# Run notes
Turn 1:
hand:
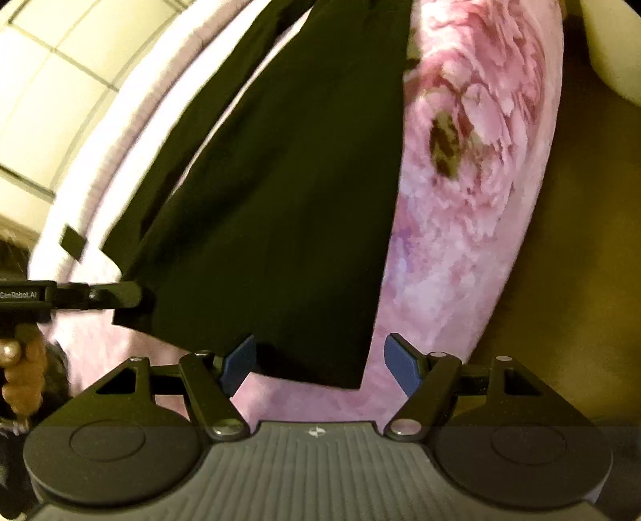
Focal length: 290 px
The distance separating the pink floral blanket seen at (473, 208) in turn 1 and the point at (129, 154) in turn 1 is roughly 96 centimetres.
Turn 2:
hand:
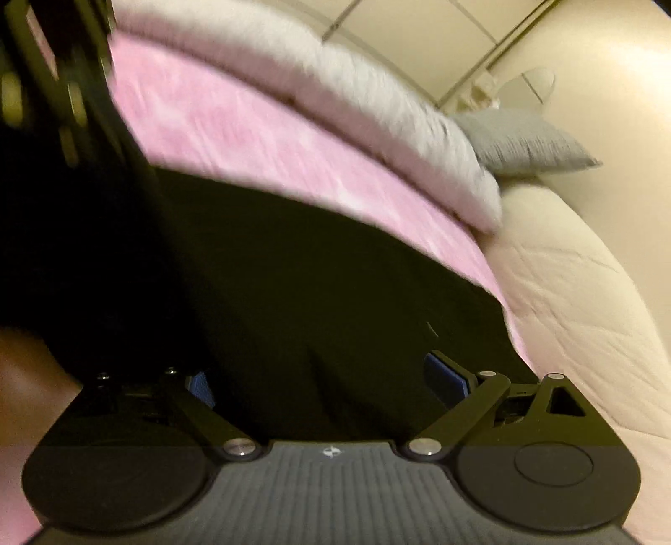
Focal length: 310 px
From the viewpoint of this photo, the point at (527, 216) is 64 centimetres away.
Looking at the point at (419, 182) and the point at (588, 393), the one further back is the point at (419, 182).
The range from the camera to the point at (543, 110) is 92 centimetres.
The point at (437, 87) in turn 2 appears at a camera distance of 154 centimetres.
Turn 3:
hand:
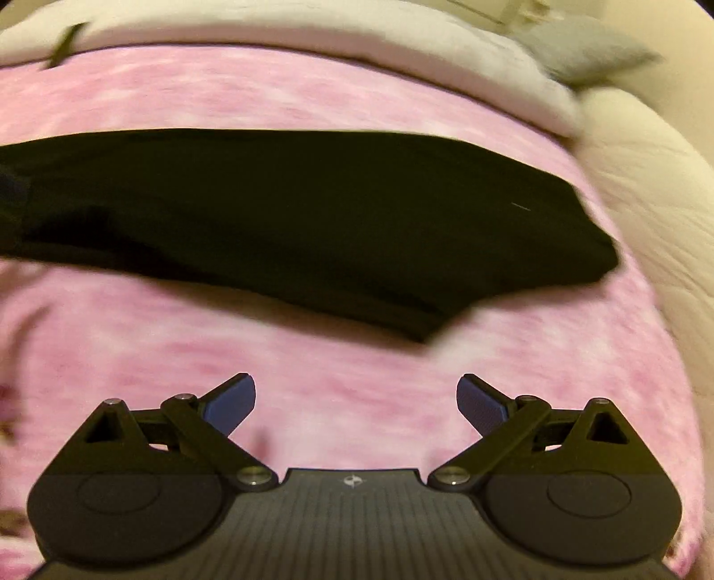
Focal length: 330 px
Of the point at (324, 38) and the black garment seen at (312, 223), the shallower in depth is the black garment seen at (312, 223).
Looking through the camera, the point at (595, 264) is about 29 centimetres away.
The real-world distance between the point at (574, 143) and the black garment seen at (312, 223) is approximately 79 centimetres.
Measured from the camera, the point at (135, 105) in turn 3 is 33 centimetres away.
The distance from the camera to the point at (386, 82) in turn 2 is 58 centimetres.
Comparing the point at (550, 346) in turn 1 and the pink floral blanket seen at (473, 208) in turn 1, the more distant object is the point at (550, 346) in turn 1.
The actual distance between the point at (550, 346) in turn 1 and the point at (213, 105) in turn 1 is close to 75 centimetres.
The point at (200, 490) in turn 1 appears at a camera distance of 4 centimetres.
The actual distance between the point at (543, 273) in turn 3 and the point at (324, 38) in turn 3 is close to 65 centimetres.
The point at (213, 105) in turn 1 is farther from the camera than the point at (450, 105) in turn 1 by 22 centimetres.
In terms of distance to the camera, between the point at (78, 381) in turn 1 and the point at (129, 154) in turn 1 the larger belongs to the point at (129, 154) in turn 1.
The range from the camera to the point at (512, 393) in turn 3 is 23 centimetres.
